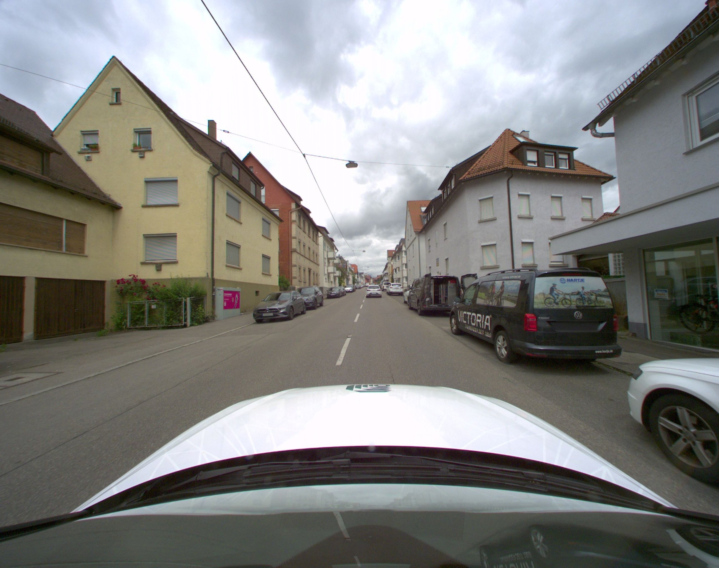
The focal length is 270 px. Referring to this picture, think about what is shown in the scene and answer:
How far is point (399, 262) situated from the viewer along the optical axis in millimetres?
63043

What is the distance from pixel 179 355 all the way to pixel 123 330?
918 centimetres

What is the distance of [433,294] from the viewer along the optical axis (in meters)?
13.0

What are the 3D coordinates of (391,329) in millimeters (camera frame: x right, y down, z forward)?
(905, 1556, 8943)

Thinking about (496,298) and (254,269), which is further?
(254,269)

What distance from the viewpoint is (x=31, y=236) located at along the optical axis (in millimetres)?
10563

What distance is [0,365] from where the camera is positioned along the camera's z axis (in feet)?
21.2

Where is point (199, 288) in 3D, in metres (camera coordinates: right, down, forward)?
(-8.05, 0.28, 13.13)

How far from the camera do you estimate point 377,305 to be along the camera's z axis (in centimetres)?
1935

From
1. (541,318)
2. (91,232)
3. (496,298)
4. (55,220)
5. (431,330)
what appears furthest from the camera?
(91,232)

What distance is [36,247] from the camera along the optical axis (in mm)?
10654

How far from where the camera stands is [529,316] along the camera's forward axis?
4.72 m

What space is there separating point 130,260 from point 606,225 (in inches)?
746

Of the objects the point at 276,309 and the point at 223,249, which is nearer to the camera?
the point at 276,309

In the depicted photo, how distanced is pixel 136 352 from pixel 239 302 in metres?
8.60

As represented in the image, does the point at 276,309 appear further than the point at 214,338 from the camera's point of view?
Yes

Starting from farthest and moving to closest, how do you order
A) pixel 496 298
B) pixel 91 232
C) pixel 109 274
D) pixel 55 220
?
pixel 109 274, pixel 91 232, pixel 55 220, pixel 496 298

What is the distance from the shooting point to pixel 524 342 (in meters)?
4.78

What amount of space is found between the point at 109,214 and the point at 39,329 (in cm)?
605

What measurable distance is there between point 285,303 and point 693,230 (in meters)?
13.0

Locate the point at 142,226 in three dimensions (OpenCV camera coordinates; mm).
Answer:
(-11359, -2802, 13733)

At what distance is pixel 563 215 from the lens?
1717cm

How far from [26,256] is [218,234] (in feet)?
22.4
